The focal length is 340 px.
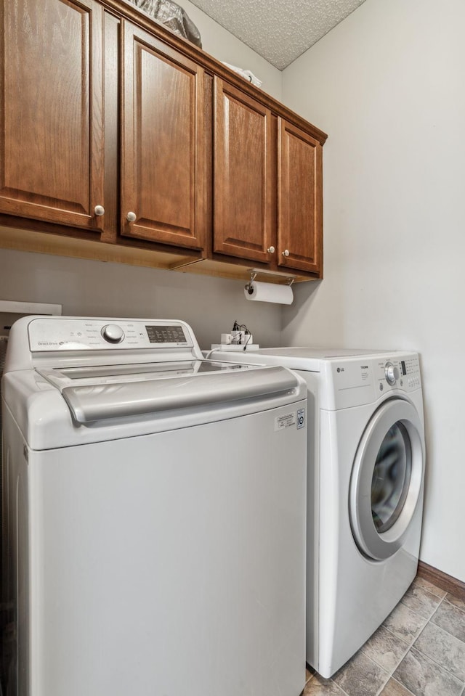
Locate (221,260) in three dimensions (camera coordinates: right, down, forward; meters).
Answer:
(-0.05, -0.40, 1.56)

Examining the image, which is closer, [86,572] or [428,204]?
[86,572]

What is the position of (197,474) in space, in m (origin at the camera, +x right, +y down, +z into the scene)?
(-0.08, 0.28, 0.76)

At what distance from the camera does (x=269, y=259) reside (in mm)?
1740

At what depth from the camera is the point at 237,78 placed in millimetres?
1535

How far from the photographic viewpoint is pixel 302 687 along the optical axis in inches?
41.6

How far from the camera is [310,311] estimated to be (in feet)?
7.02

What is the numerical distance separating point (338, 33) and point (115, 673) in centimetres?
289

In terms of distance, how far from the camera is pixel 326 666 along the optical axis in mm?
1101

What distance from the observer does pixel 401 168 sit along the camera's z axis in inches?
65.7

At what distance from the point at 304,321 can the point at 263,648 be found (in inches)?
64.9

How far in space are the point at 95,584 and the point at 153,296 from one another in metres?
1.30

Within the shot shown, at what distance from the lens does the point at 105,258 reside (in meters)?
1.51

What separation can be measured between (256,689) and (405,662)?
627 mm

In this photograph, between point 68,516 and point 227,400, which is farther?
point 227,400

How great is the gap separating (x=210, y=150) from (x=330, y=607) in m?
1.79

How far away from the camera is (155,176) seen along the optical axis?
1307mm

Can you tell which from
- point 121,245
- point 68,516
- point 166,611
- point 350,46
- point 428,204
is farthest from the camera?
point 350,46

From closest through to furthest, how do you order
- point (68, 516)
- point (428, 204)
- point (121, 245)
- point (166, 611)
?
point (68, 516)
point (166, 611)
point (121, 245)
point (428, 204)

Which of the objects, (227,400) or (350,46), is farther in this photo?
(350,46)

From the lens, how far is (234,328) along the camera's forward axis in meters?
1.90

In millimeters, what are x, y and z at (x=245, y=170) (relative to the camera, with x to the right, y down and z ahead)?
(60, -834, 1590)

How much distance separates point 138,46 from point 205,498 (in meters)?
1.57
